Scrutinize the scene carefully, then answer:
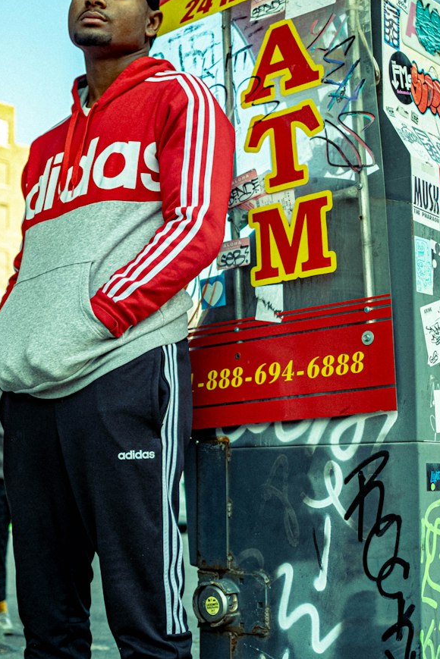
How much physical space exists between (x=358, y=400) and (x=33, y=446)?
0.74 metres

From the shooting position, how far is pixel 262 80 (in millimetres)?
2465

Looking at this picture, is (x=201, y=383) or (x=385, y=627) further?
(x=201, y=383)

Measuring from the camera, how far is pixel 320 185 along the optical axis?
229cm

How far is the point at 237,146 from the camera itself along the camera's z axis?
248cm

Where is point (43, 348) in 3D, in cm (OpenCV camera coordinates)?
(-38, 4, 205)

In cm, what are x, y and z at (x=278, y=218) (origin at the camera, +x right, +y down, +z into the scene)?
(14, -27, 236)

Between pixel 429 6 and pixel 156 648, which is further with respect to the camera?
pixel 429 6

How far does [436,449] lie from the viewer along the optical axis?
2101mm

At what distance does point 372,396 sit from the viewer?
2104mm

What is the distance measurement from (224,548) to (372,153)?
3.29ft

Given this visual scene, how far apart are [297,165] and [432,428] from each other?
0.71 metres

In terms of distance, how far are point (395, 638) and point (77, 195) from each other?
1224 millimetres

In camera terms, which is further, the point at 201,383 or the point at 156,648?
the point at 201,383

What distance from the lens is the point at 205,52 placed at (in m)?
2.64

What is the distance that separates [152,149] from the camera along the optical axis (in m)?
2.25

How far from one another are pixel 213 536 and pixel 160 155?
0.93 metres

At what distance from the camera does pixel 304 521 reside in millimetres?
2199

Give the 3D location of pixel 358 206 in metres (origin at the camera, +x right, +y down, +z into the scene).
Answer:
(0.31, -0.28, 2.21)

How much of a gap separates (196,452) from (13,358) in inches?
22.5

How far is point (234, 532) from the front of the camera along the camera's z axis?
233 centimetres
